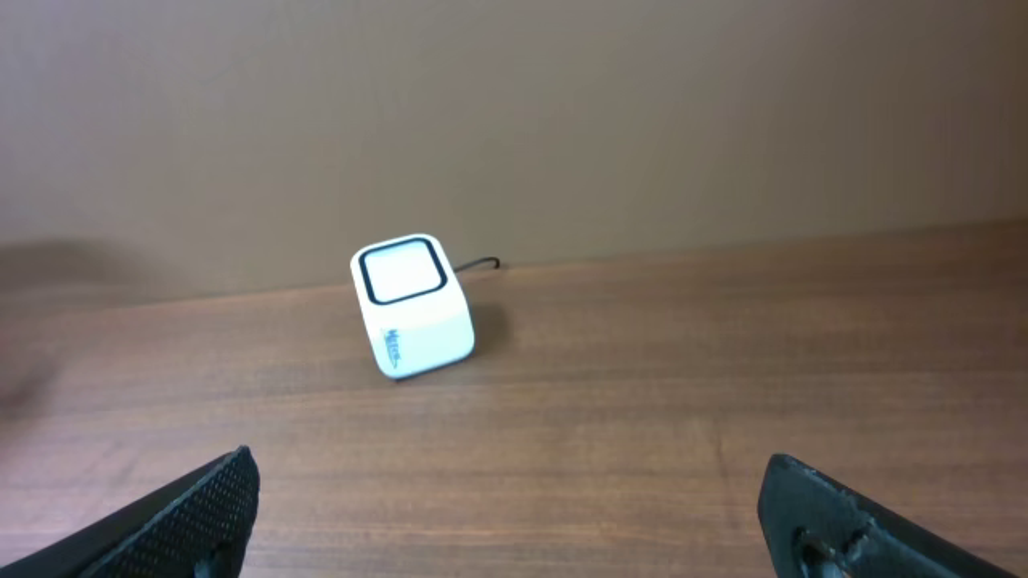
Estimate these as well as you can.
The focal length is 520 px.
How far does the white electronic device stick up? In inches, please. around 3.3 in
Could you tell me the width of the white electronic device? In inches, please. around 3.5 in
